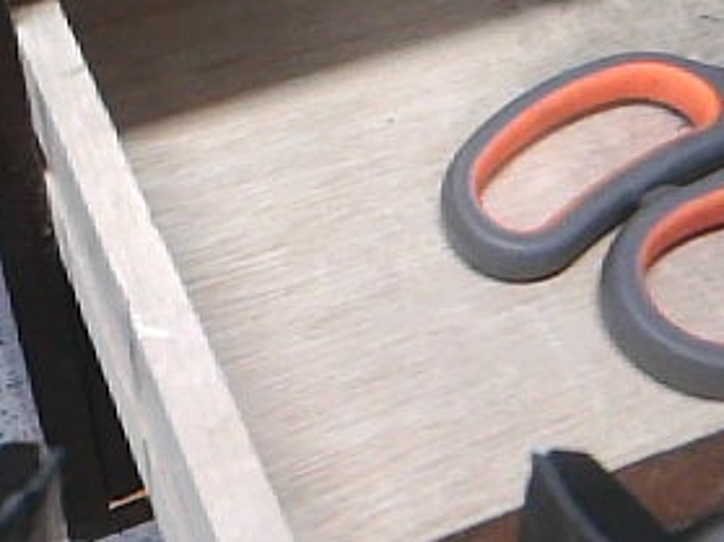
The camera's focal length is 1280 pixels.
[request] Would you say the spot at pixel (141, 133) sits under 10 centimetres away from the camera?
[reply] No
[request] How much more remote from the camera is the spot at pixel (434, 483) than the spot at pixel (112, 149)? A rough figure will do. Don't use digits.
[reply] Four centimetres
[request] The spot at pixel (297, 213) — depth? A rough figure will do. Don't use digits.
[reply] Twenty-six centimetres
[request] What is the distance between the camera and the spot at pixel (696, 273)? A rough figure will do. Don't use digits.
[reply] Twenty-six centimetres
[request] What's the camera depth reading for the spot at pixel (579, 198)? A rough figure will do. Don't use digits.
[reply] Twenty-six centimetres
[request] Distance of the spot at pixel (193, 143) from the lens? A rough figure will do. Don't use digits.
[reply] Twenty-seven centimetres
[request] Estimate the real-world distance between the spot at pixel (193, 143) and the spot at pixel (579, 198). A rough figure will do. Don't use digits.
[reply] Eight centimetres
